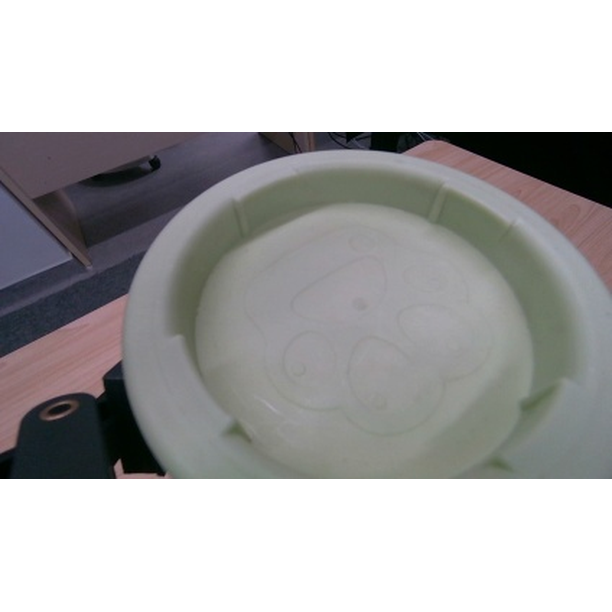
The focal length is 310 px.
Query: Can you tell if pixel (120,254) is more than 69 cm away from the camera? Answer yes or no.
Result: Yes
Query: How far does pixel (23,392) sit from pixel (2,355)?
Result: Approximately 114.9 cm
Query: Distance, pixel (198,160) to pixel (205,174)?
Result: Approximately 18.9 cm
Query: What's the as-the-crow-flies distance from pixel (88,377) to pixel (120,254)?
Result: Approximately 126.9 cm
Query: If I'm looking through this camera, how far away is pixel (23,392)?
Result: Approximately 31.0 cm
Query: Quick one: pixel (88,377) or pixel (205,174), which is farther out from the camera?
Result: Pixel (205,174)
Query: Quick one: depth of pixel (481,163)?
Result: Approximately 46.7 cm
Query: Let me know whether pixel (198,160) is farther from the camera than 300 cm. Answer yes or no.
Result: No
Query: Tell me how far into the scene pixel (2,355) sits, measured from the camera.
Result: Approximately 111.9 cm
